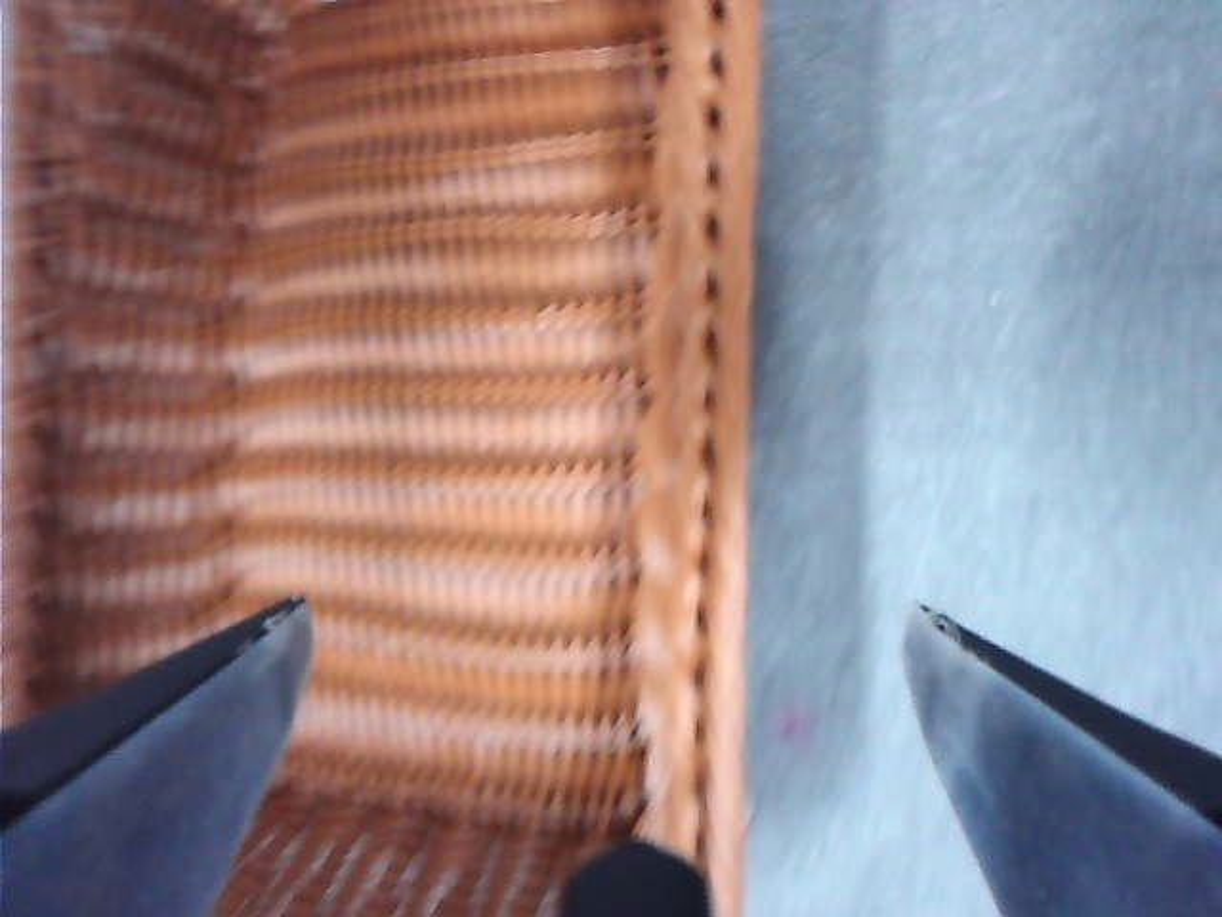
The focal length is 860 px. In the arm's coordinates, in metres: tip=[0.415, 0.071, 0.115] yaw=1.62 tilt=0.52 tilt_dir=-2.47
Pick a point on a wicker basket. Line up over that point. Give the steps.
Wicker basket: pixel (375, 297)
Spot straight below the gripper: (687, 595)
Offset right in the picture ≈ -0.106 m
Offset up in the picture ≈ 0.076 m
Picture right, in the arm's axes = (cos(yaw), sin(yaw)) = (cos(1.62), sin(1.62)) = (-0.049, 0.999)
Picture up, in the arm's axes = (-sin(yaw), cos(yaw)) = (-0.999, -0.049)
Move = offset right * picture right + offset up * picture up = -0.106 * (-0.049, 0.999) + 0.076 * (-0.999, -0.049) = (-0.071, -0.110) m
Target = tip + move = (0.415, 0.071) + (-0.071, -0.110) = (0.344, -0.039) m
Length of the move = sqrt((-0.071)^2 + (-0.110)^2) = 0.131 m
Lined up before moving (within 0.02 m)? 0.131 >= 0.02, so no
